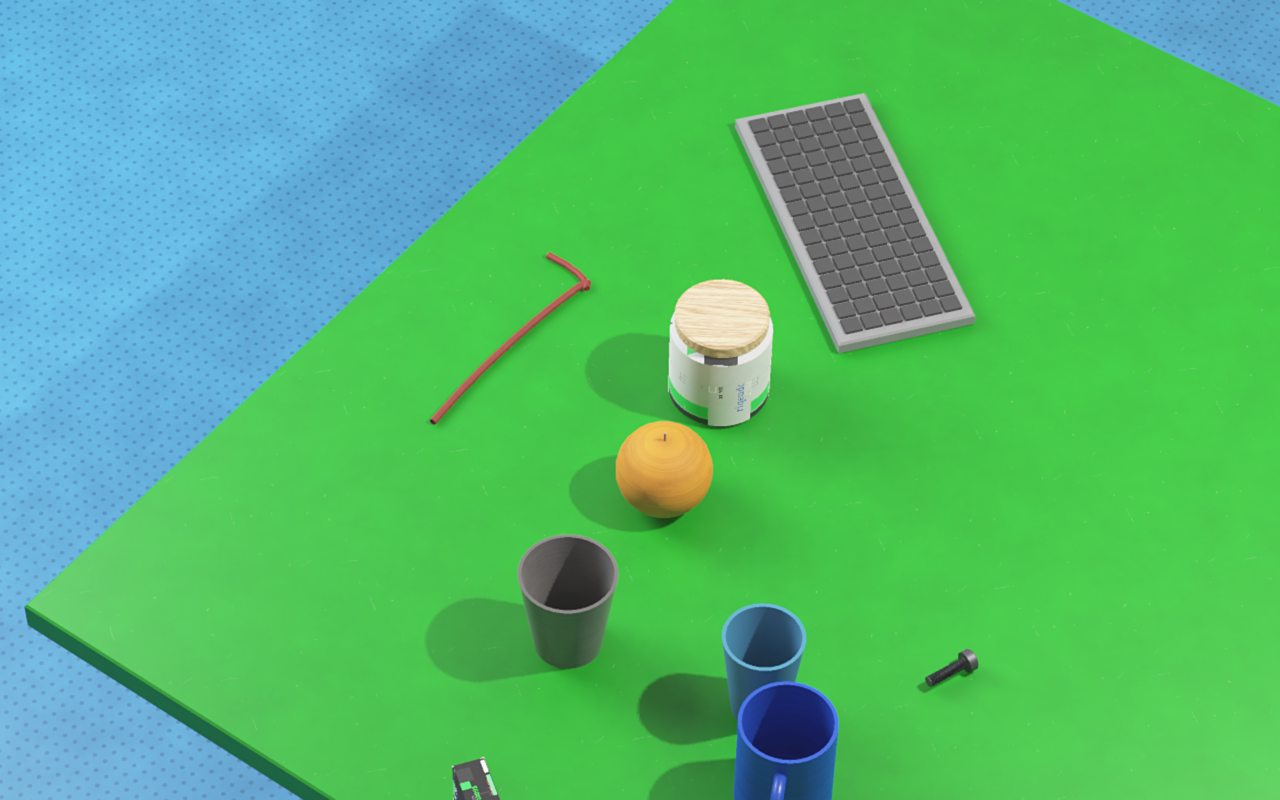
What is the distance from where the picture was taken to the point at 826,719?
2.86 meters

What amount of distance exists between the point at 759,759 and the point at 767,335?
0.45 m

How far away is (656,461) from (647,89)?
53.4 centimetres

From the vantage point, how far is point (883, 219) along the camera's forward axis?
3307 mm

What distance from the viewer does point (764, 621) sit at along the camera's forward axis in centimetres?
292.2

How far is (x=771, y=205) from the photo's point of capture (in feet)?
10.94

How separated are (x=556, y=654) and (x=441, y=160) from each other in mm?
1369

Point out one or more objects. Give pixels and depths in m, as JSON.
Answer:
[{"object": "keyboard", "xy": [854, 223], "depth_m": 3.303}, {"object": "bolt", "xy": [955, 667], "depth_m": 2.972}]

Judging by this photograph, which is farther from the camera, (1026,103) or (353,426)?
(1026,103)

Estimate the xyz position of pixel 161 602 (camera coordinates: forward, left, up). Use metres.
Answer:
(3.022, 0.403, -0.171)

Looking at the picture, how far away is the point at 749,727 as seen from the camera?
2.87 meters

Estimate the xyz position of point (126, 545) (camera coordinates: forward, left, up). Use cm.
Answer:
(306.2, 43.8, -12.4)

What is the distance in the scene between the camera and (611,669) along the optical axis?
2982 millimetres

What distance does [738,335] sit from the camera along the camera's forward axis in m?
3.09

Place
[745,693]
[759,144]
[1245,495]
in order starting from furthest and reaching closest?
[759,144], [1245,495], [745,693]

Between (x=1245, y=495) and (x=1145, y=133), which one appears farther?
(x=1145, y=133)

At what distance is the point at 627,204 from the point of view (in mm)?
3339

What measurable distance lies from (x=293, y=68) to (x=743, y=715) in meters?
1.70
